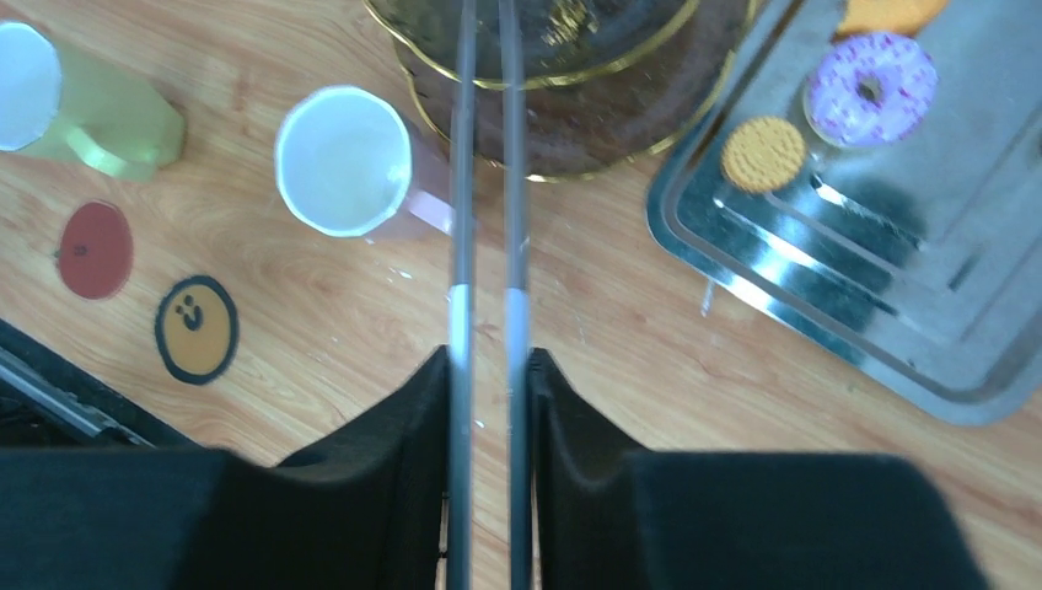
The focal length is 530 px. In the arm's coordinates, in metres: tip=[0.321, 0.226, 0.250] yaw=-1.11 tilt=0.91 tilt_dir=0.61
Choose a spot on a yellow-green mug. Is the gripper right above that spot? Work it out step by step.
Yellow-green mug: at (85, 113)
Where the gripper would land: (570, 329)
Gap right in the image ≈ -0.314 m
Gap up in the image ≈ 0.144 m
Image right, in the arm's axes = (cos(yaw), sin(yaw)) = (cos(-1.11), sin(-1.11)) = (0.445, -0.896)
Image up, in the arm's axes = (-sin(yaw), cos(yaw)) = (0.896, 0.445)
Move = gap right · image right + gap up · image up = -0.314 · (0.445, -0.896) + 0.144 · (0.896, 0.445) = (-0.011, 0.345) m
Goal = tip + move = (0.321, 0.226) + (-0.011, 0.345) = (0.310, 0.571) m
Distance to move = √((-0.011)² + 0.345²) = 0.345 m
Lined up (within 0.02 m)? 0.345 ≥ 0.02, so no
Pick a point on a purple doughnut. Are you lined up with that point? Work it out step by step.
Purple doughnut: at (874, 79)
Where the gripper would land: (570, 329)
Gap right in the image ≈ 0.184 m
Gap up in the image ≈ 0.150 m
Image right, in the arm's axes = (cos(yaw), sin(yaw)) = (cos(-1.11), sin(-1.11)) = (0.445, -0.896)
Image up, in the arm's axes = (-sin(yaw), cos(yaw)) = (0.896, 0.445)
Move = gap right · image right + gap up · image up = 0.184 · (0.445, -0.896) + 0.150 · (0.896, 0.445) = (0.216, -0.098) m
Goal = tip + move = (0.321, 0.226) + (0.216, -0.098) = (0.537, 0.128) m
Distance to move = √(0.216² + (-0.098)²) = 0.237 m
Lined up (within 0.02 m)? 0.237 ≥ 0.02, so no
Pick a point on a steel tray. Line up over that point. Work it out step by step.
Steel tray: at (880, 255)
Where the gripper would land: (570, 329)
Gap right in the image ≈ 0.201 m
Gap up in the image ≈ 0.049 m
Image right, in the arm's axes = (cos(yaw), sin(yaw)) = (cos(-1.11), sin(-1.11)) = (0.445, -0.896)
Image up, in the arm's axes = (-sin(yaw), cos(yaw)) = (0.896, 0.445)
Move = gap right · image right + gap up · image up = 0.201 · (0.445, -0.896) + 0.049 · (0.896, 0.445) = (0.133, -0.158) m
Goal = tip + move = (0.321, 0.226) + (0.133, -0.158) = (0.454, 0.068) m
Distance to move = √(0.133² + (-0.158)²) = 0.207 m
Already lined up (within 0.02 m)? 0.207 ≥ 0.02, so no
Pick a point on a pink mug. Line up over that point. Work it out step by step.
Pink mug: at (359, 166)
Where the gripper would land: (570, 329)
Gap right in the image ≈ -0.130 m
Gap up in the image ≈ 0.106 m
Image right, in the arm's axes = (cos(yaw), sin(yaw)) = (cos(-1.11), sin(-1.11)) = (0.445, -0.896)
Image up, in the arm's axes = (-sin(yaw), cos(yaw)) = (0.896, 0.445)
Move = gap right · image right + gap up · image up = -0.130 · (0.445, -0.896) + 0.106 · (0.896, 0.445) = (0.037, 0.164) m
Goal = tip + move = (0.321, 0.226) + (0.037, 0.164) = (0.358, 0.390) m
Distance to move = √(0.037² + 0.164²) = 0.168 m
Already lined up (within 0.02 m)? 0.168 ≥ 0.02, so no
